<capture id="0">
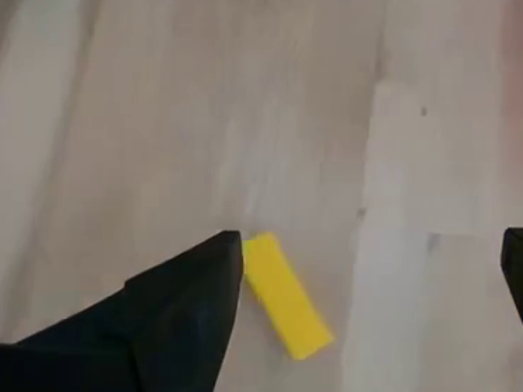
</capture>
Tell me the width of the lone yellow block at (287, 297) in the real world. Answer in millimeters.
26 mm.
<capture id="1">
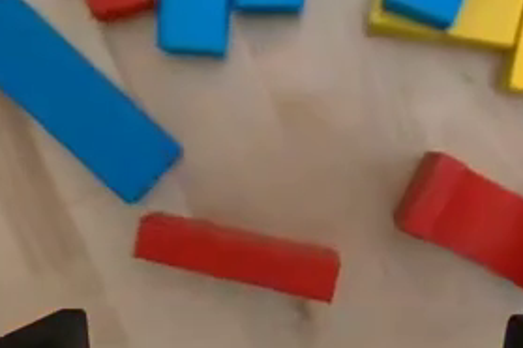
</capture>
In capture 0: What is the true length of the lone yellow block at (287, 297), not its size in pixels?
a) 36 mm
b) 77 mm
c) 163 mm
b
